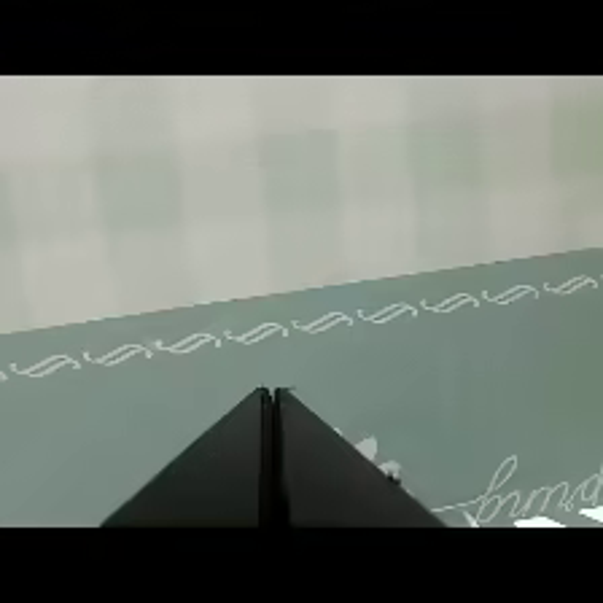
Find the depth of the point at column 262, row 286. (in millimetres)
324 millimetres.

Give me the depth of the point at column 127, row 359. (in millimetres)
317 millimetres.

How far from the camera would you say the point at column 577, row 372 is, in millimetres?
363 millimetres.

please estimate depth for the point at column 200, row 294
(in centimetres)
31.9 centimetres.

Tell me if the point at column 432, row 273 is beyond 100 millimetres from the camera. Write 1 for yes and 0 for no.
1

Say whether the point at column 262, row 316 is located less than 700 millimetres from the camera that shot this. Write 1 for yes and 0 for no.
1

